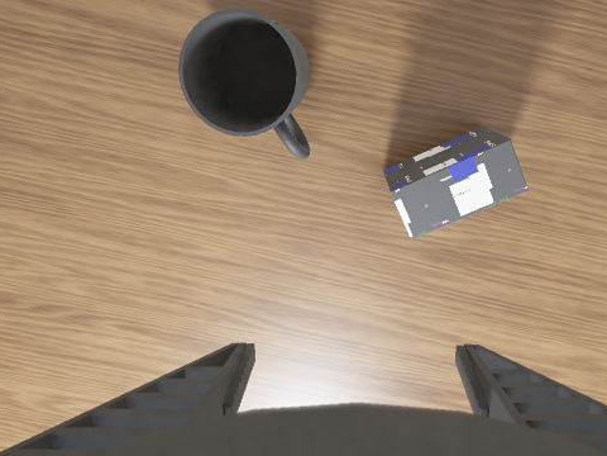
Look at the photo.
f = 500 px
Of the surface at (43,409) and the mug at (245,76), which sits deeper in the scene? The surface at (43,409).
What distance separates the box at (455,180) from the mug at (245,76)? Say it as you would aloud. Twenty-one centimetres.
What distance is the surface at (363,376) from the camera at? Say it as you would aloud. Fifty-five centimetres.
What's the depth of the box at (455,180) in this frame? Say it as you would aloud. Thirty-nine centimetres.
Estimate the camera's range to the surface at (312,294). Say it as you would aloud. Fifty-two centimetres.
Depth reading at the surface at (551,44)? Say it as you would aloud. Forty-three centimetres.
